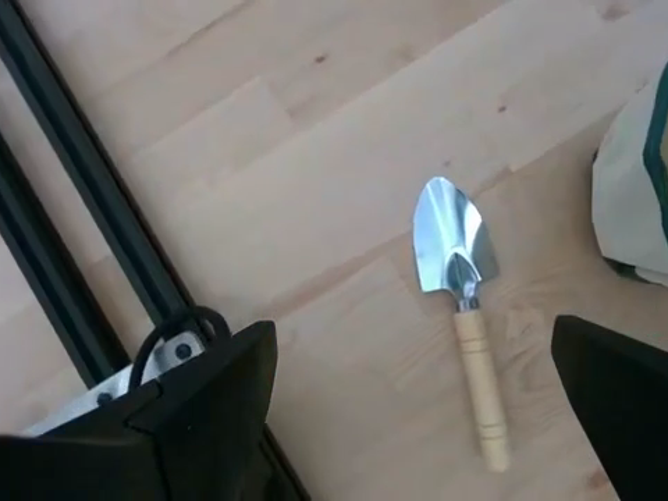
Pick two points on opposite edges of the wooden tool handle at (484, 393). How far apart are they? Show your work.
Real span: about 9.6 cm
Edge pixels: (467, 312), (501, 471)
Span in pixels = sqrt((501 - 467)^2 + (471 - 312)^2) = 163 px
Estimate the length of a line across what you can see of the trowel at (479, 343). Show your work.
Real span: about 15.9 cm
Edge pixels: (429, 180), (507, 434)
Span in pixels = sqrt((507 - 429)^2 + (434 - 180)^2) = 266 px
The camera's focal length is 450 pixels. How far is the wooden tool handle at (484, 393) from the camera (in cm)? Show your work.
Distance = focal length * real span / span in pixels = 450 * 9.6 / 163 = 26.5 cm
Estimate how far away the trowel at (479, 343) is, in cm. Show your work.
Distance = focal length * real span / span in pixels = 450 * 15.9 / 266 = 26.9 cm
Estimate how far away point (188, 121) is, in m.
0.29
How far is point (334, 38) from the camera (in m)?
0.28
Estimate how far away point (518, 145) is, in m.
0.28
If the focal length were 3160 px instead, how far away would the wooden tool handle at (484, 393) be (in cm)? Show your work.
Distance = focal length * real span / span in pixels = 3160 * 9.6 / 163 = 186.1 cm
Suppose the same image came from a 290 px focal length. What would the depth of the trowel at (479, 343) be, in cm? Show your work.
Distance = focal length * real span / span in pixels = 290 * 15.9 / 266 = 17.3 cm
